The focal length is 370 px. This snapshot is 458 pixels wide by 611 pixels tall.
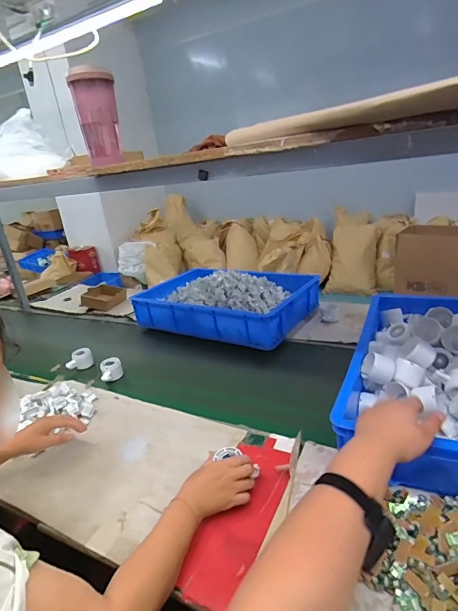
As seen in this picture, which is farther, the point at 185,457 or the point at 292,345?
the point at 292,345

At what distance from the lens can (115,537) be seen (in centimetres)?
62.6

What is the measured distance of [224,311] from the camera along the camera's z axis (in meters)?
1.17

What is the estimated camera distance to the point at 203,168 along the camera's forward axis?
64.0cm

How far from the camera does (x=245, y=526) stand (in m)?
0.61

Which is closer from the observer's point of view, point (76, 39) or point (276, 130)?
point (276, 130)

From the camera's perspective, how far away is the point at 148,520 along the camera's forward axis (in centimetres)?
65.0

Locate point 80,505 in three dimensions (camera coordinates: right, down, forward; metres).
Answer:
(-0.279, 0.375, 0.700)

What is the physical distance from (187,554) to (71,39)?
5.531ft

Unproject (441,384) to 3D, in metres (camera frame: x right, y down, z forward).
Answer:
(0.429, 0.159, 0.754)

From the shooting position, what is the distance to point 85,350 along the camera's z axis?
1.23 m

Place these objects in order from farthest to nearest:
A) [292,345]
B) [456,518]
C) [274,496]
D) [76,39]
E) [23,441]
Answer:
[76,39]
[292,345]
[23,441]
[274,496]
[456,518]

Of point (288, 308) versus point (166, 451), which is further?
point (288, 308)

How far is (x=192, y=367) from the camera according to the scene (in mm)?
1162

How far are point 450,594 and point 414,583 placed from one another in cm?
4.0

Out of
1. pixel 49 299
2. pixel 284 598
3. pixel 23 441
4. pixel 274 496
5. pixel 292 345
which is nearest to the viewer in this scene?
pixel 284 598

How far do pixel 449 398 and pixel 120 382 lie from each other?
859 millimetres

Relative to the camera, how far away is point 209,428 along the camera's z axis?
2.767ft

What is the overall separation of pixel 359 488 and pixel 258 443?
1.155 ft

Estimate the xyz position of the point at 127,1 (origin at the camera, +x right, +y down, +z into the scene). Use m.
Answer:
(-0.335, -1.006, 1.236)

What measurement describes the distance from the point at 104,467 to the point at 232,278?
78.4cm

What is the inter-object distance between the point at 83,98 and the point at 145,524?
32.69 inches

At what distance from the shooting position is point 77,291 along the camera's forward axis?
6.454 ft
